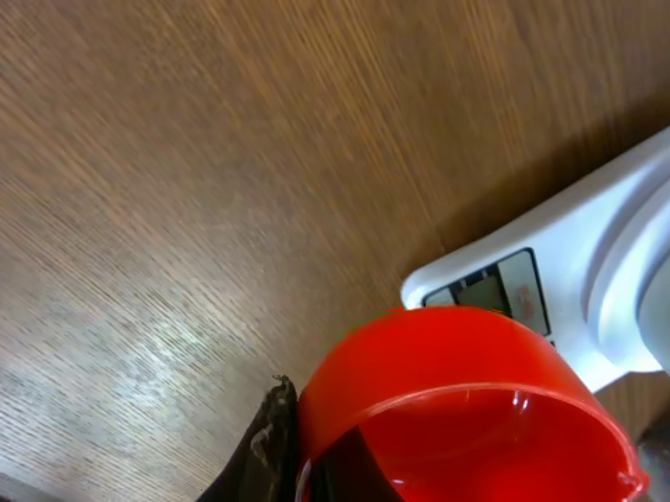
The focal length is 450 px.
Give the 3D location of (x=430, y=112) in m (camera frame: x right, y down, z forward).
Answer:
(0.038, -0.056, 0.185)

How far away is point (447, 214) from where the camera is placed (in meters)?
0.213

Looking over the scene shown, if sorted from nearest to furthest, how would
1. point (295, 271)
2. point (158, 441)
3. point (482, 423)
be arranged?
point (482, 423)
point (295, 271)
point (158, 441)

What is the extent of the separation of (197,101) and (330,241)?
0.080m

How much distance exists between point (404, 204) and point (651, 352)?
14.9 cm

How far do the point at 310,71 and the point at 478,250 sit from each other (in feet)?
0.360

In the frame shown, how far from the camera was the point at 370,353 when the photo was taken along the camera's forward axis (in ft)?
0.265

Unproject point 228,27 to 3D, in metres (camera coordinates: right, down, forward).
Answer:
(-0.035, -0.073, 0.146)

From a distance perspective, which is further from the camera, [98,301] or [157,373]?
[157,373]

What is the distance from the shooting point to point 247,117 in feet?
0.530

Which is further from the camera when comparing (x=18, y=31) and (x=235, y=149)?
(x=235, y=149)

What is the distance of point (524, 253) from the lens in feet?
0.690

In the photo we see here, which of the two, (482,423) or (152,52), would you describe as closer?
(482,423)

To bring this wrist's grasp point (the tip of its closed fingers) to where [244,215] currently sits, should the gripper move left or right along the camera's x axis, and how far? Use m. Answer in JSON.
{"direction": "left", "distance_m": 0.031}

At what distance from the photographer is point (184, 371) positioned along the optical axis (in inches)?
8.20

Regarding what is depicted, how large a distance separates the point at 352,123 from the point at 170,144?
0.224ft

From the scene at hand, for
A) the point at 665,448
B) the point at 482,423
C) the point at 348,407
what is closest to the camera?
the point at 348,407

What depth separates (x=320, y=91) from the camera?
166 mm

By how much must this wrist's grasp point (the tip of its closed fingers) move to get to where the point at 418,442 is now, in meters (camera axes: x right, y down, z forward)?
(0.024, 0.010, 0.010)

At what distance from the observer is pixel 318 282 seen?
0.682 ft

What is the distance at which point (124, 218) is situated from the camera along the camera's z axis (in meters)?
0.164

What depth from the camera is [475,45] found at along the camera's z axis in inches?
6.97

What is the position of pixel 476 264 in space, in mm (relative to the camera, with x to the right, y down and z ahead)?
(64, 6, 208)

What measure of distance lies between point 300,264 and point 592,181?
5.48 inches

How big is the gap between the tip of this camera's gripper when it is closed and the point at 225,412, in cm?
15.2

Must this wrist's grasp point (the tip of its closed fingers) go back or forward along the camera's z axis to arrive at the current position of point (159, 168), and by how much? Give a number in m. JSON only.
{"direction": "forward", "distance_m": 0.065}

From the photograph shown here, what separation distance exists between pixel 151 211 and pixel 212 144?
0.034 m
